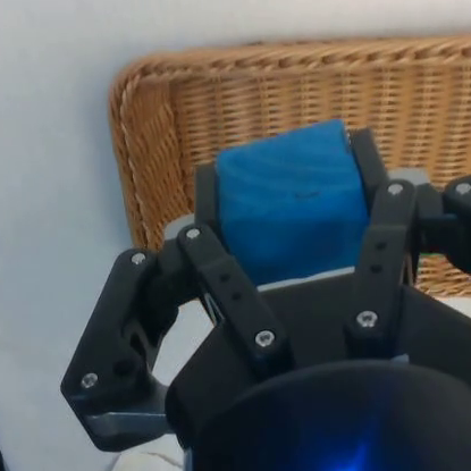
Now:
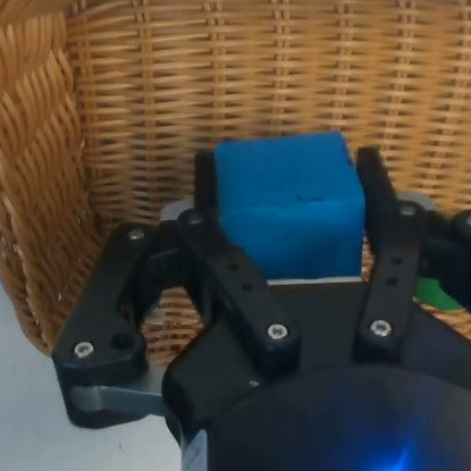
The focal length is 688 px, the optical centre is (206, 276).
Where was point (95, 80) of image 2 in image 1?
[187, 117]
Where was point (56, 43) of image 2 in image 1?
[163, 98]
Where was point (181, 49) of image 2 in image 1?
[239, 96]
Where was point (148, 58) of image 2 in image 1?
[219, 104]
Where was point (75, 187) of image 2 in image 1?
[175, 183]
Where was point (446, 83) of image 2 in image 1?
[416, 106]
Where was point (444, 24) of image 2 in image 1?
[410, 71]
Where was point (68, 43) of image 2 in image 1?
[170, 96]
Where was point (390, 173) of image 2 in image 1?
[384, 165]
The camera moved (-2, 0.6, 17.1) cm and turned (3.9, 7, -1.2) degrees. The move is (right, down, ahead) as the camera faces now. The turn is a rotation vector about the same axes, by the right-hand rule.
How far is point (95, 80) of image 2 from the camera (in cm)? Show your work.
Match in image 1: (187, 117)
Lens distortion: small
With the camera's turn undone = (187, 117) rotated by (-3.9, -7, 1.2) degrees = (106, 163)
Disparity in y = 163 − 80 = 83 px
Pixels from centre = 163 − 276 = -113 px
Depth = (focal length × move down − pixels from centre × move ahead) / disparity = (688 × 0.6 − (-113) × 17.1) / 83 = (412.8 − (-1932.3)) / 83 = 2345.1 / 83 = 28.3 cm
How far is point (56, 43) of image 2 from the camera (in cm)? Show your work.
Match in image 1: (163, 98)
Lens distortion: small
With the camera's turn undone = (163, 98) rotated by (-3.9, -7, 1.2) degrees = (82, 143)
Disparity in y = 143 − 43 = 100 px
Pixels from centre = 143 − 276 = -133 px
Depth = (focal length × move down − pixels from centre × move ahead) / disparity = (688 × 0.6 − (-133) × 17.1) / 100 = (412.8 − (-2274.3)) / 100 = 2687.1 / 100 = 26.9 cm
